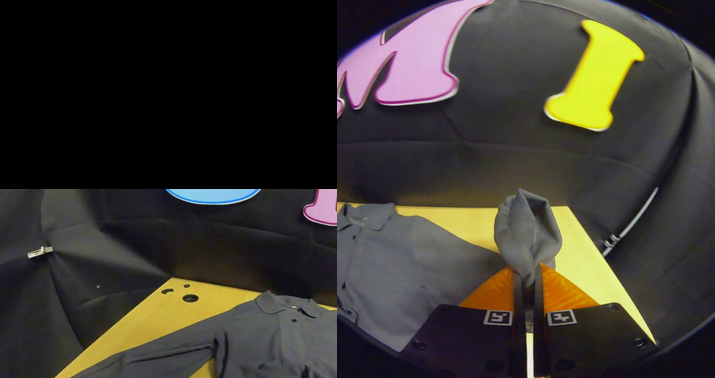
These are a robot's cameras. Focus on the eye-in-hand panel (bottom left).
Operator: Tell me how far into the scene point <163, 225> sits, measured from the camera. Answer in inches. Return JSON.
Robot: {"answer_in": 23.2}
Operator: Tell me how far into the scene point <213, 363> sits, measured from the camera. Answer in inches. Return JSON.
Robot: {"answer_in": 13.2}
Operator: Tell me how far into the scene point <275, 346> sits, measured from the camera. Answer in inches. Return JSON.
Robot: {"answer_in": 13.8}
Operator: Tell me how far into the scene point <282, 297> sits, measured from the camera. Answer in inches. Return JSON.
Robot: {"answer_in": 21.2}
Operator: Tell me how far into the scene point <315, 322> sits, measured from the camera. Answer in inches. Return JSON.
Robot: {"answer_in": 15.8}
